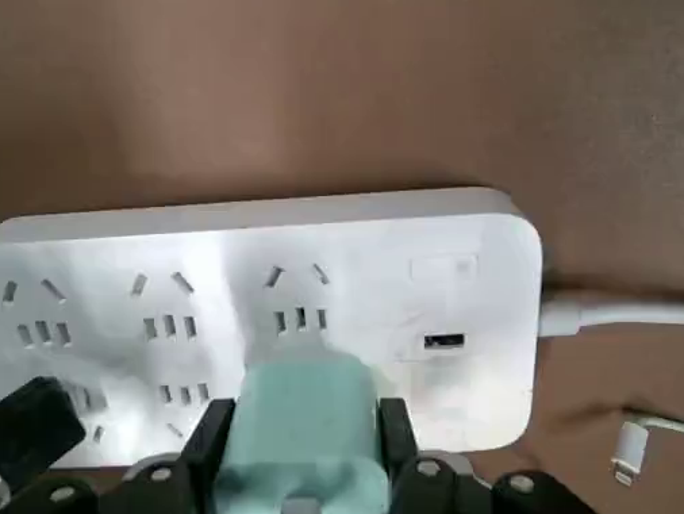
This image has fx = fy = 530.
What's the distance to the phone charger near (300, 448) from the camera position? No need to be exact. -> 13 centimeters
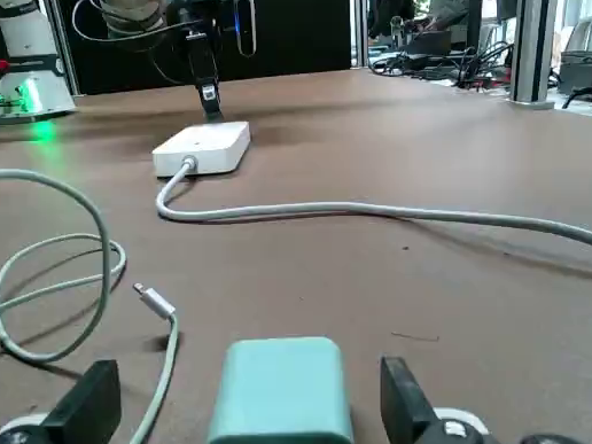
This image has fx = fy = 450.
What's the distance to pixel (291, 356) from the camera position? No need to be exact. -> 15 centimeters
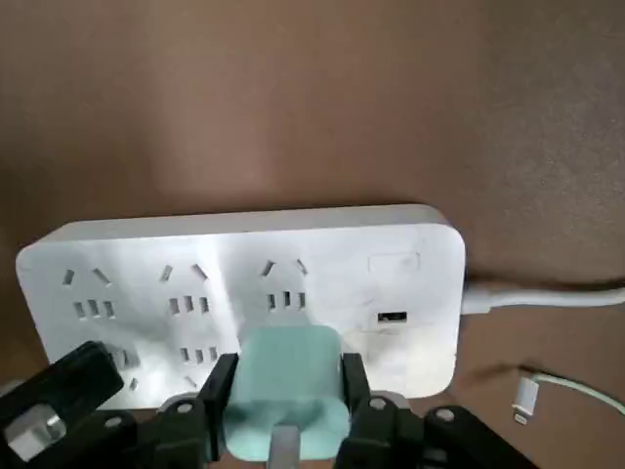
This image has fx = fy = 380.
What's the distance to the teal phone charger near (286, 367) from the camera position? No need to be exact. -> 13 centimeters
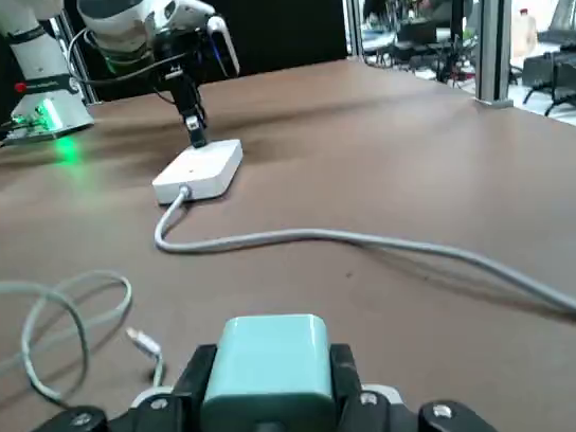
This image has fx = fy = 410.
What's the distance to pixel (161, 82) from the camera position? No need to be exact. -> 64 centimeters
